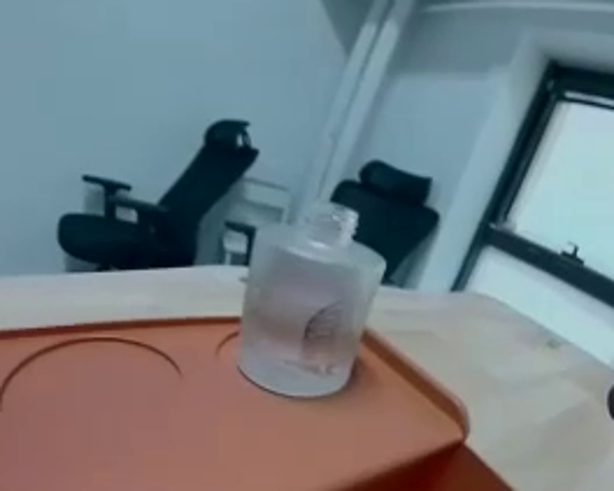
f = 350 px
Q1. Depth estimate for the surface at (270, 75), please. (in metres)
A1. In camera coordinates, the surface at (270, 75) has a depth of 2.023 metres.

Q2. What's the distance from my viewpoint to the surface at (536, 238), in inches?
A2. Measured from the camera, the surface at (536, 238) is 56.8 inches away.

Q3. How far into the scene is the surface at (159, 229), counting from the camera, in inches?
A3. Along the camera's viewing axis, the surface at (159, 229) is 69.6 inches out.

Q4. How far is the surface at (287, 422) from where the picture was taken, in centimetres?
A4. The surface at (287, 422) lies at roughly 14.5 centimetres from the camera.

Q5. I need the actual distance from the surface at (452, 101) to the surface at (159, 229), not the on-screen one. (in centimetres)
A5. Measured point to point, the surface at (452, 101) and the surface at (159, 229) are 147.2 centimetres apart.

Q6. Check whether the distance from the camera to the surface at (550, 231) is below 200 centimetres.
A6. Yep.

